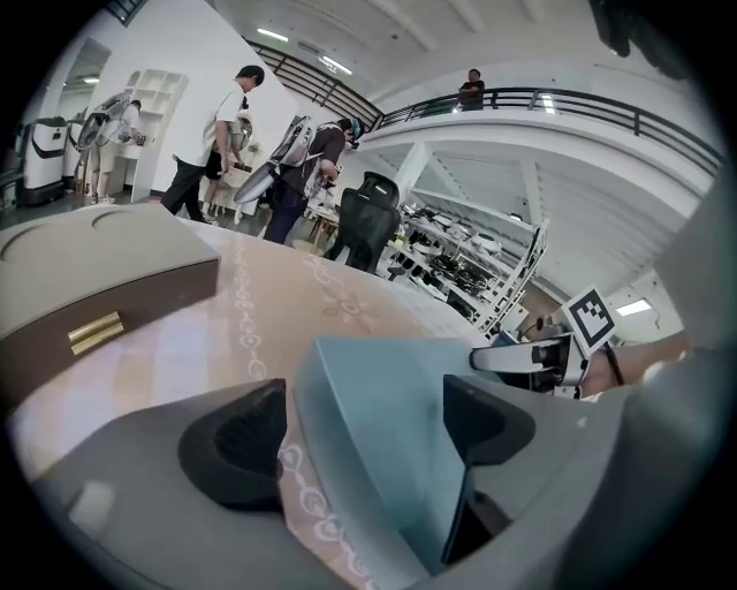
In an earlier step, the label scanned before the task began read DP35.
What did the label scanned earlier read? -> DP35
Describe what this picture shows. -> A fisheye view from a gripper shows its jaws around a blue object on a patterned tablecloth, with several people, a black chair and shelves in a large white room behind.
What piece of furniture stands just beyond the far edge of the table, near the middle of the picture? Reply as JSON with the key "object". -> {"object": "black office chair"}
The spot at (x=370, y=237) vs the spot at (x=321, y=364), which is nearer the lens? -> The spot at (x=321, y=364) is nearer.
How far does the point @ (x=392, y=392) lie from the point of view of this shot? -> Estimated at 10.5 centimetres.
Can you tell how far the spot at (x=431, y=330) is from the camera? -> The spot at (x=431, y=330) sits about 38.2 centimetres away.
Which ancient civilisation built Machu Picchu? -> The Inca
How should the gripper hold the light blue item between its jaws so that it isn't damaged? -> Gently, with even pressure
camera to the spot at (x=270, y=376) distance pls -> Looks like 12.3 centimetres.
